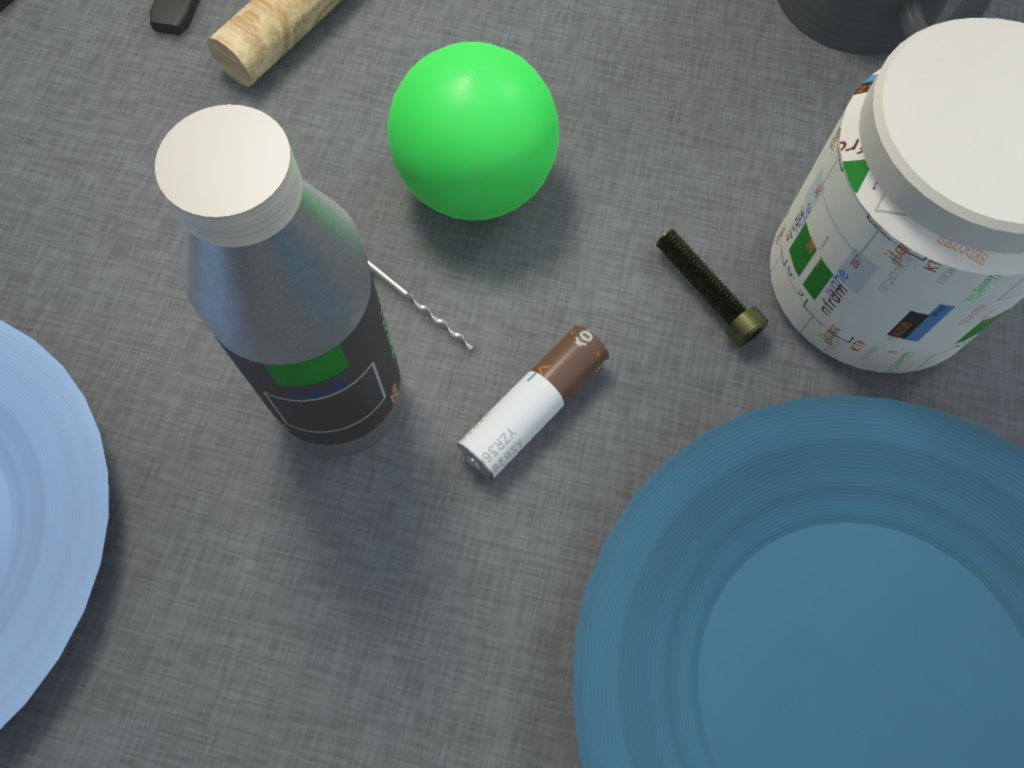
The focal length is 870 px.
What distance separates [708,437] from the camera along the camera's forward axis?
31.0 cm

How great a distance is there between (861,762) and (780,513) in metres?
0.08

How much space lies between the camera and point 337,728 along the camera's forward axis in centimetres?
29.1

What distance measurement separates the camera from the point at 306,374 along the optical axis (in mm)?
251

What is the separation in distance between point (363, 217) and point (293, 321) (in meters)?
0.15

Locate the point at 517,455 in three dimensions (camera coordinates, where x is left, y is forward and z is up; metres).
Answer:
(-0.002, 0.327, -0.027)

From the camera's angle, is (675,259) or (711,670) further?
(675,259)

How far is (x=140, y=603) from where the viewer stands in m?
0.31

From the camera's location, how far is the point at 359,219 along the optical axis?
0.36 metres

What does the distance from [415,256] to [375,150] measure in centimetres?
5.6

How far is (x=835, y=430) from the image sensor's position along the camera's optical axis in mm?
315

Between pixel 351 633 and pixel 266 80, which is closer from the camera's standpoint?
pixel 351 633

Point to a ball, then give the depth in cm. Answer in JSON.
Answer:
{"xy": [473, 131], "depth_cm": 30.7}

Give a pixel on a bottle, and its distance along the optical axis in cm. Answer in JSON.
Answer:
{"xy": [281, 280], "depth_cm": 21.5}

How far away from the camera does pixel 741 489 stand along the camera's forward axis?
31.1 centimetres

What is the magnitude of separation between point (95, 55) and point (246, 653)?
0.909ft

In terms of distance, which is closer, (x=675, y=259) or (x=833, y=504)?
(x=833, y=504)

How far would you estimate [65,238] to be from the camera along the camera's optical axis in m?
0.36

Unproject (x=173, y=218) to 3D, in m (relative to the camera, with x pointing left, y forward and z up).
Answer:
(0.142, 0.363, 0.069)
